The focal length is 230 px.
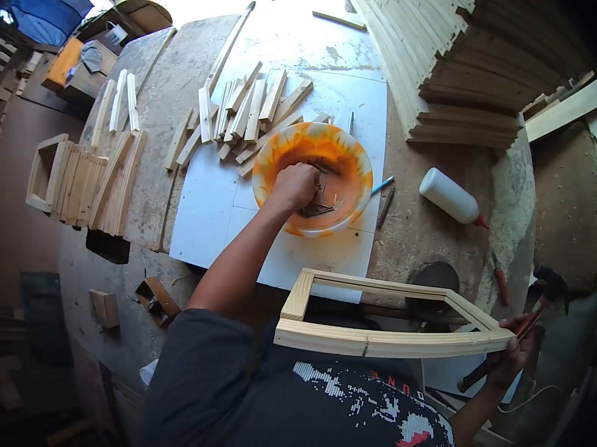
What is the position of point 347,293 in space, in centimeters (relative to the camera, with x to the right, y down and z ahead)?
(10.8, 15.1, 48.5)

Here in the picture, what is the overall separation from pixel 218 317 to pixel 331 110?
20.47 inches

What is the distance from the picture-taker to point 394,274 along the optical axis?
483 mm

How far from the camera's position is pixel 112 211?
0.541m

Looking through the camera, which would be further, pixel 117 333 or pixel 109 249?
pixel 117 333

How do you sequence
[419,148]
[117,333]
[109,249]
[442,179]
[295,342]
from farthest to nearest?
[117,333], [109,249], [419,148], [442,179], [295,342]

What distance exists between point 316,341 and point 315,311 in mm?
619

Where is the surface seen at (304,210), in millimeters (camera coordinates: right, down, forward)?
(14, -28, 512)

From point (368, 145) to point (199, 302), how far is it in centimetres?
47.9

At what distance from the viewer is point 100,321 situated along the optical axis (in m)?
1.289

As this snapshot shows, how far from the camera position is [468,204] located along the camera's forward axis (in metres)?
0.406

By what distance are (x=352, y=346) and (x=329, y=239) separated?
1.008ft

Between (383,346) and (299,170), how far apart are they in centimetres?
32.3

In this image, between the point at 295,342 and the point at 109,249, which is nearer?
the point at 295,342

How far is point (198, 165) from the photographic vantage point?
0.550 meters

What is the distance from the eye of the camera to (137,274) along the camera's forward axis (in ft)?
4.443

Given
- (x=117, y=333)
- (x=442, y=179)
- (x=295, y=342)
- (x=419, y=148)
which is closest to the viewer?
(x=295, y=342)

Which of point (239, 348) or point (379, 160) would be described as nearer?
point (239, 348)

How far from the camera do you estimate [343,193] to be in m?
0.508

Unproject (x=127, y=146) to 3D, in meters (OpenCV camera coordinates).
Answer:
(-0.517, -0.241, 0.542)

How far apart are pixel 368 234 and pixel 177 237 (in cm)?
46.8

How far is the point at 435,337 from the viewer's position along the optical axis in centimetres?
20.9

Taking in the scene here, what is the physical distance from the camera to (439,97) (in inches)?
15.76
